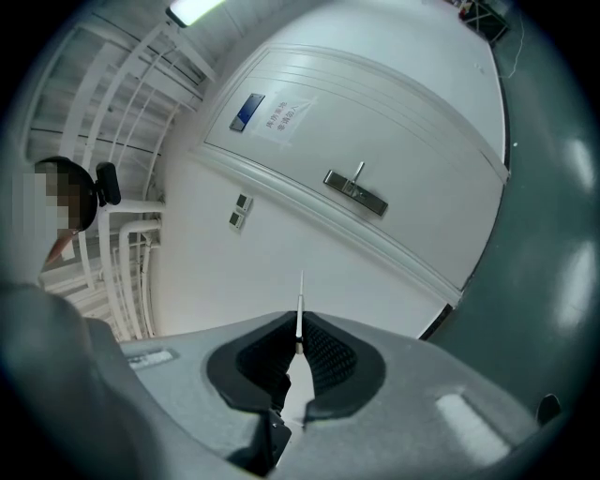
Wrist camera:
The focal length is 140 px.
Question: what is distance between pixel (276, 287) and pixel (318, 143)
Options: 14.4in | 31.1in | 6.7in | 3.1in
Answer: 31.1in

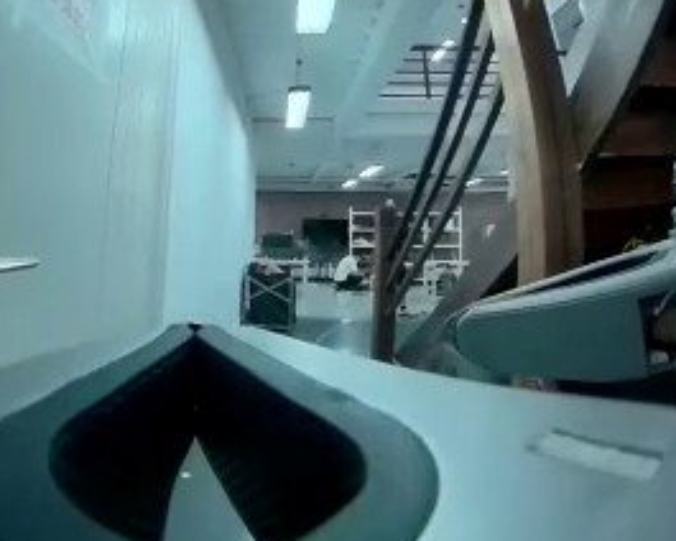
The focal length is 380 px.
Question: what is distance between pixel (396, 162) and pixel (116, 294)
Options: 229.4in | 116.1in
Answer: 116.1in

